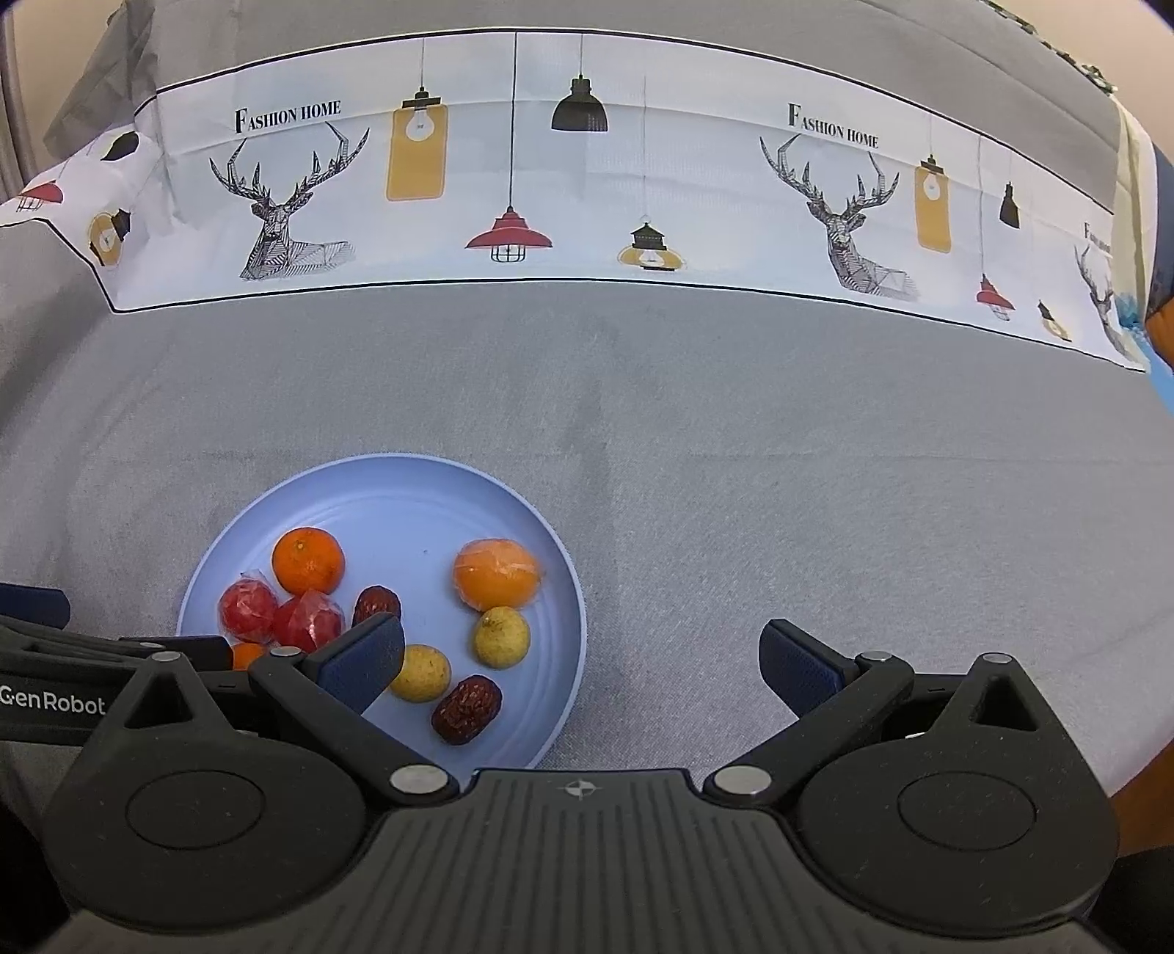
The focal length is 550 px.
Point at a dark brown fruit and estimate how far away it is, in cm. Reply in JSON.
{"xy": [470, 707], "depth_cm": 21.1}
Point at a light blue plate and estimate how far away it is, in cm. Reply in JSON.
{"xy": [401, 514], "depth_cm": 28.5}
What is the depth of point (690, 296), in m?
0.458
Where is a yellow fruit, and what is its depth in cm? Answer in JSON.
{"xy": [503, 630], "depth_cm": 23.0}
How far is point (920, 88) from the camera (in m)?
0.451
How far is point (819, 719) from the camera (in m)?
0.069
